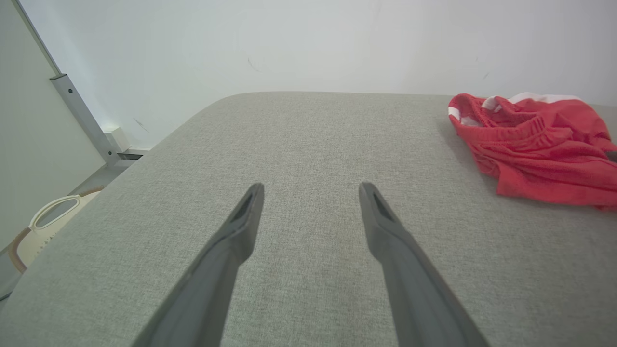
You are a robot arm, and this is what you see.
### Which is the more faraway one, the spot at pixel (449, 74) or the spot at pixel (429, 283)?
A. the spot at pixel (429, 283)
B. the spot at pixel (449, 74)
B

### Which is the more faraway one, the spot at pixel (128, 139) or the spot at pixel (548, 129)?
A. the spot at pixel (548, 129)
B. the spot at pixel (128, 139)
B

### Which is the more faraway one, the spot at pixel (250, 323) or the spot at pixel (136, 14)?
A. the spot at pixel (250, 323)
B. the spot at pixel (136, 14)
B

### depth of the spot at pixel (340, 285)
A. 6.8 inches
B. 2.4 inches
C. 4.1 inches
A

### Estimate the distance that separates the spot at pixel (250, 323) and the spot at pixel (548, 129).
A. 11.9 inches
B. 20.4 inches
A

### Let me check the distance from the spot at pixel (136, 14) to the spot at pixel (340, 285).
A. 242.7 inches
B. 125.0 inches
C. 33.2 inches
D. 64.4 inches
C

